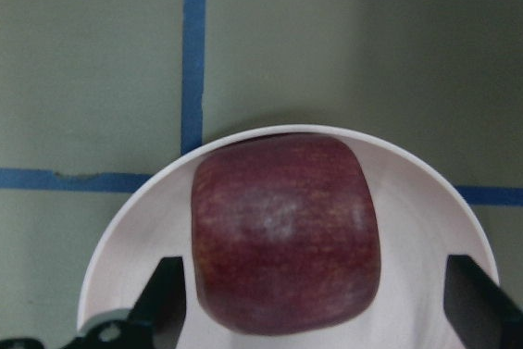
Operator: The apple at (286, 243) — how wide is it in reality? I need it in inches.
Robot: 2.4 in
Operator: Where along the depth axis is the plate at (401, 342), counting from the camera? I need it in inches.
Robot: 9.3 in
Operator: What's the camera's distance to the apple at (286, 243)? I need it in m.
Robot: 0.134 m
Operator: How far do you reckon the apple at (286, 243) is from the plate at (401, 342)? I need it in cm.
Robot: 14.0 cm
